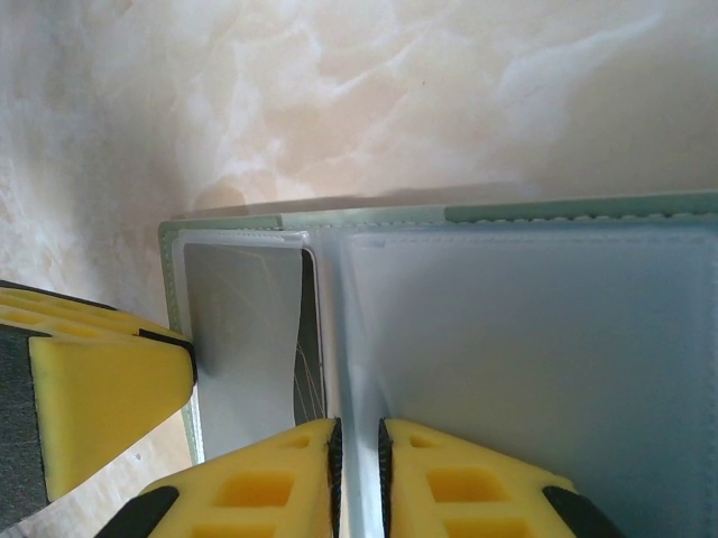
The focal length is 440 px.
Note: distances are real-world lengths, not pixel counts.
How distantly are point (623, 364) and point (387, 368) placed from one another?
43 mm

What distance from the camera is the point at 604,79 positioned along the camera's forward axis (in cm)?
6.2

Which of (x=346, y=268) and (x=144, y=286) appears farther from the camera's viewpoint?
(x=144, y=286)

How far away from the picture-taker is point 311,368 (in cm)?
10.7

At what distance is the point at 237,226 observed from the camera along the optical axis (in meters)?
0.12

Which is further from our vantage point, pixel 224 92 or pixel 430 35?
pixel 224 92

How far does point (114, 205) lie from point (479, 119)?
142mm

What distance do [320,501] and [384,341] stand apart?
0.03m

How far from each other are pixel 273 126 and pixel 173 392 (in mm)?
77

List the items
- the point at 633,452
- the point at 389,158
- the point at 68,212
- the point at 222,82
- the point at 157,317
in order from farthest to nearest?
1. the point at 68,212
2. the point at 157,317
3. the point at 222,82
4. the point at 389,158
5. the point at 633,452

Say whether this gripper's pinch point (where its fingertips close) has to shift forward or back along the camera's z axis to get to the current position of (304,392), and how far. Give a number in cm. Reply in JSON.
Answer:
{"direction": "forward", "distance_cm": 1.8}

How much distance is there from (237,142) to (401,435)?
0.08 metres

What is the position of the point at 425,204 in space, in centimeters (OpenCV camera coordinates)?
(1.2, -1.3, 8.3)

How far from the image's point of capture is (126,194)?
0.16m

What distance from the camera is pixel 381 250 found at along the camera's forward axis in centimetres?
8.8

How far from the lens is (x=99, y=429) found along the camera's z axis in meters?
0.10

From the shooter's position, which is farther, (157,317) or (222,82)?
(157,317)

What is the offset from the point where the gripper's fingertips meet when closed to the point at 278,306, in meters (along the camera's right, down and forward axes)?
(-0.021, -0.027, 0.019)

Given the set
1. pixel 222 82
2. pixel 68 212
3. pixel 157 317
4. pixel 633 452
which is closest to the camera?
pixel 633 452

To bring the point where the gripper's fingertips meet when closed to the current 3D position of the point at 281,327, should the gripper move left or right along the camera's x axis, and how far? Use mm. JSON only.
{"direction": "left", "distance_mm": 21}

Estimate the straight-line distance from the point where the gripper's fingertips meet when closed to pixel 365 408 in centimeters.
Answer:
0.7

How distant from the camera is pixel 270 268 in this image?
0.11 meters

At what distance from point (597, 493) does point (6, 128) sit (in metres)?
0.29

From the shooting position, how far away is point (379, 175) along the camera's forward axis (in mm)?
88

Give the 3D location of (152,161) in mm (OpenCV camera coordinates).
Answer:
(-67, -36, 141)

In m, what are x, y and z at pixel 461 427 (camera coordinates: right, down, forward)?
(0.019, 0.029, 0.082)

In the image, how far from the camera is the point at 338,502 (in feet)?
0.31
